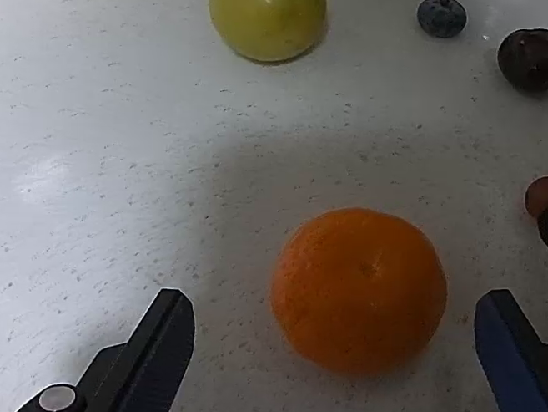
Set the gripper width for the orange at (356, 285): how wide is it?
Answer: About 4.4 cm across.
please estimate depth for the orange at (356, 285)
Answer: 11.9 cm, roughly.
